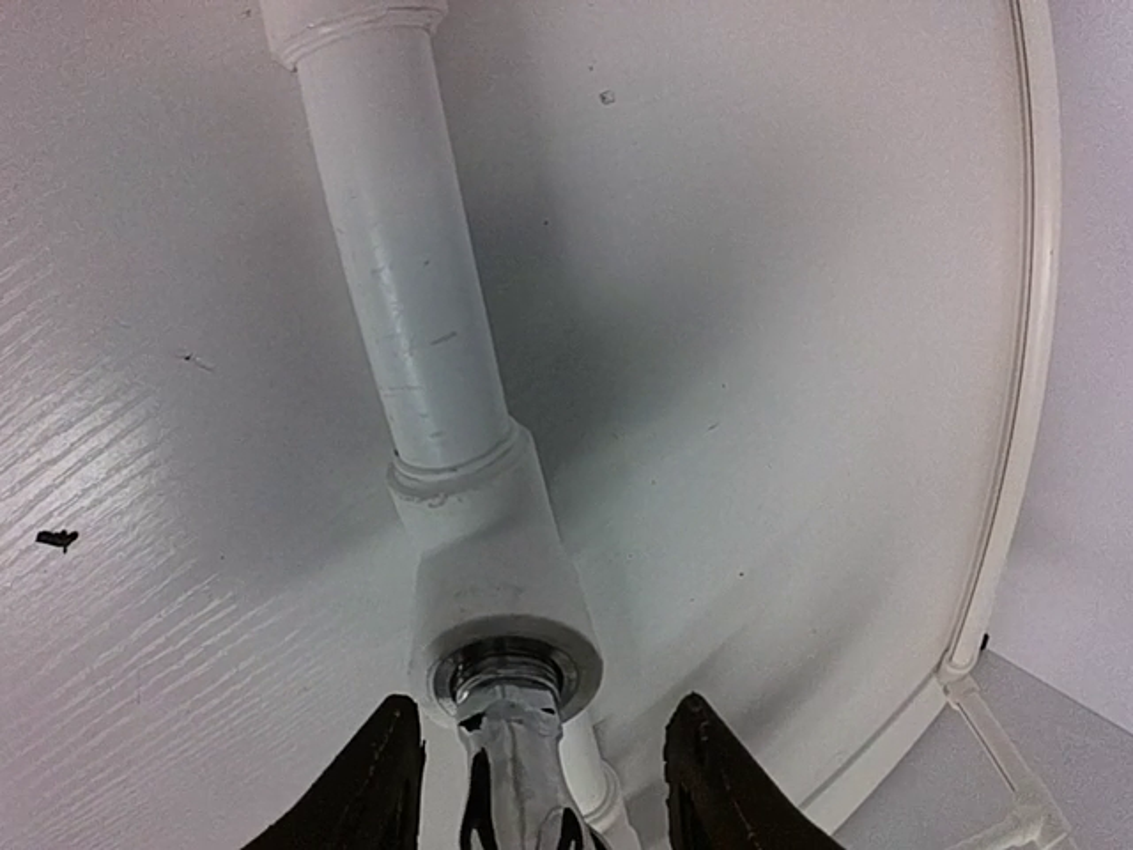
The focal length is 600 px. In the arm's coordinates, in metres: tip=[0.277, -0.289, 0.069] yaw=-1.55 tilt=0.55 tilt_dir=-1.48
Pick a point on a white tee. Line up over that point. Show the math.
White tee: at (505, 576)
Going straight down, the gripper lands at: (527, 686)
Offset right in the image ~ 0.006 m (measured parallel to the ground, though from here the point appears left of the landing spot)
Offset up in the image ~ 0.010 m
Image right, in the arm's axes = (cos(yaw), sin(yaw)) = (cos(-1.55), sin(-1.55)) = (0.021, -1.000)
Image up, in the arm's axes = (-sin(yaw), cos(yaw)) = (1.000, 0.021)
Move = offset right * image right + offset up * image up = 0.006 * (0.021, -1.000) + 0.010 * (1.000, 0.021) = (0.010, -0.006) m
Goal = tip + move = (0.277, -0.289) + (0.010, -0.006) = (0.287, -0.295) m
Length of the move = sqrt(0.010**2 + (-0.006)**2) = 0.012 m
Lined up already (within 0.02 m)? 0.012 < 0.02, so yes
